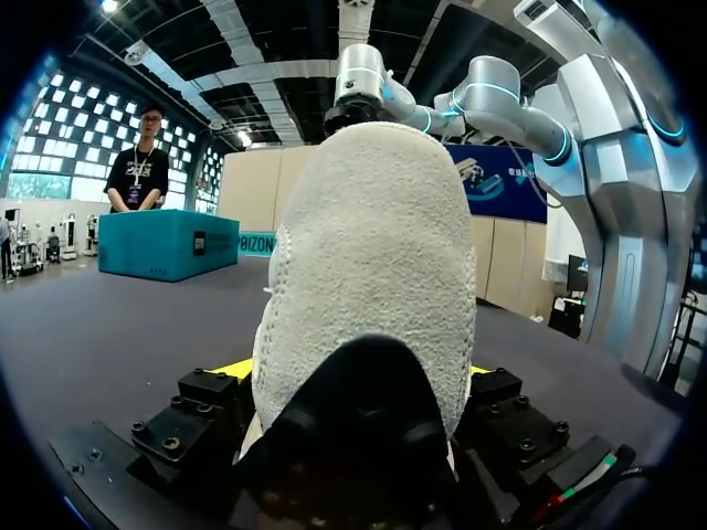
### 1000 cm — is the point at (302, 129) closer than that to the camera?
Yes

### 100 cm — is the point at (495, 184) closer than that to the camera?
No

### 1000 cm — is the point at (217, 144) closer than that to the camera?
Yes

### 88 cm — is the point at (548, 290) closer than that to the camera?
No

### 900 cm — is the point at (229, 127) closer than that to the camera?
Yes

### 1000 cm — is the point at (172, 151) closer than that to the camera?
Yes

